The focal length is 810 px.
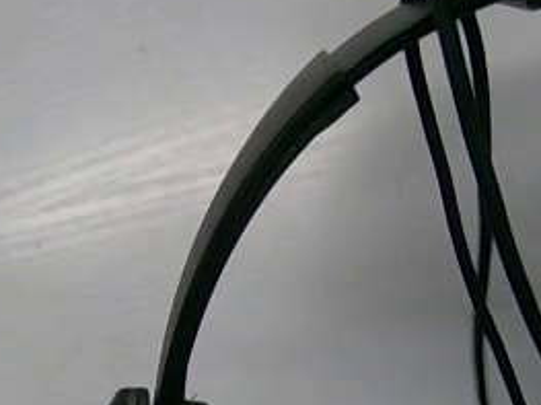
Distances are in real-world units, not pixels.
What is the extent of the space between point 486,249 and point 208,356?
0.379 ft

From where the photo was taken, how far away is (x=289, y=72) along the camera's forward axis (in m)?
0.317

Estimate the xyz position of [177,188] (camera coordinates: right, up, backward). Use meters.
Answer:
(-0.037, 0.005, -0.324)

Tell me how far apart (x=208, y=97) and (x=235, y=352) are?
0.333 feet

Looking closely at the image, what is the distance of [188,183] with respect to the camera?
32.4 centimetres

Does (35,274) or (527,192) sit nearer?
(527,192)

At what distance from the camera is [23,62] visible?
32.9 cm

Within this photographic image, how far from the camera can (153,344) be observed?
0.329 meters

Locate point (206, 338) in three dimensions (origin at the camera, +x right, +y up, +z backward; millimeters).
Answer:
(-26, -55, -326)

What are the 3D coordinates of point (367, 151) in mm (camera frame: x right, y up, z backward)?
(36, 18, -315)

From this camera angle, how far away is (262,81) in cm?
31.8

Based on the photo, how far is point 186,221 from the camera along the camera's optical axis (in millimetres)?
325

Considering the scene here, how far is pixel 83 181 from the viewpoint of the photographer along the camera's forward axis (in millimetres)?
329

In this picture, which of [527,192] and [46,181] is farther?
[46,181]

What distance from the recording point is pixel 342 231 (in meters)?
0.318

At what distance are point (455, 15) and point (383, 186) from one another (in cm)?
21.3

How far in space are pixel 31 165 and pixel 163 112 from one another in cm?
6.0

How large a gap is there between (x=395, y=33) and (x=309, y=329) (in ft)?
0.749

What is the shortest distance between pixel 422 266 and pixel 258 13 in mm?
114

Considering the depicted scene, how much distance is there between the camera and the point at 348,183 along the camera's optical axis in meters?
0.317
